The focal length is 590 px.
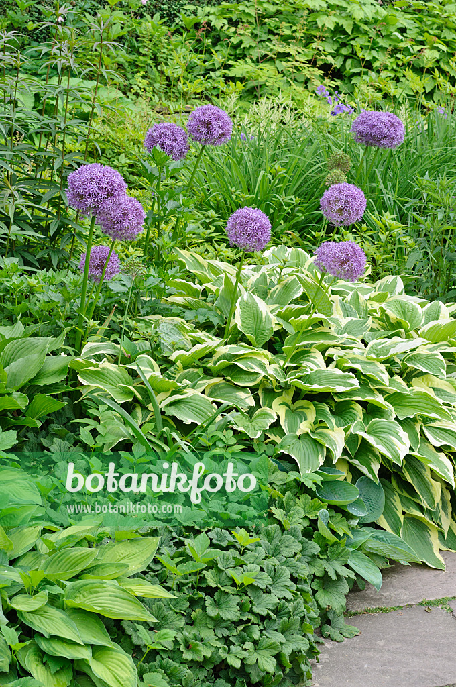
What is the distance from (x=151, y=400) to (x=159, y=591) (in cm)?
81

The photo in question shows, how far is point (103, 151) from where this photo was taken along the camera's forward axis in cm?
546

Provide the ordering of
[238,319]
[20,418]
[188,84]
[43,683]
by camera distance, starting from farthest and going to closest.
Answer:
[188,84] > [238,319] > [20,418] > [43,683]

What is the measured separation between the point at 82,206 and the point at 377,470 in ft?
5.19

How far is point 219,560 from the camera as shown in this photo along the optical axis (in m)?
1.90

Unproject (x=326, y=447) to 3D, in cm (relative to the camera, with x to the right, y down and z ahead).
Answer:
(41, 44, 248)

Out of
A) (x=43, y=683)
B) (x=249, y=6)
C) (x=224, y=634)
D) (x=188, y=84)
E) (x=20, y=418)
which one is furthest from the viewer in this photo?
(x=249, y=6)

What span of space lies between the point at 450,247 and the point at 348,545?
222cm

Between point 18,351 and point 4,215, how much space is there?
3.22 feet

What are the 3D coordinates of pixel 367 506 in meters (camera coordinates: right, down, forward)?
(0.58, 0.68, 2.47)

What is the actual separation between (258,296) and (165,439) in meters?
1.22

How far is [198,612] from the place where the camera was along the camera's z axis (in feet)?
5.91

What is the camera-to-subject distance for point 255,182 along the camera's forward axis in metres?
4.43

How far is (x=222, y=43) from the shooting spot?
779 cm

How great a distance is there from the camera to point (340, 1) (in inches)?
318

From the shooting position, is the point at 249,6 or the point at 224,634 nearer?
the point at 224,634

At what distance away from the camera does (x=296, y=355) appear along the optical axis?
2.82m

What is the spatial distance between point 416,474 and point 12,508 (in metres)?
1.69

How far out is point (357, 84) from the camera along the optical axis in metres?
7.50

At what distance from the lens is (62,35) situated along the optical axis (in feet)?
9.86

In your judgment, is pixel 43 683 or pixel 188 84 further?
pixel 188 84

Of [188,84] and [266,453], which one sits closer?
[266,453]

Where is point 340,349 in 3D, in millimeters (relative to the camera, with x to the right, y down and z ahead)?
(563, 28, 2957)
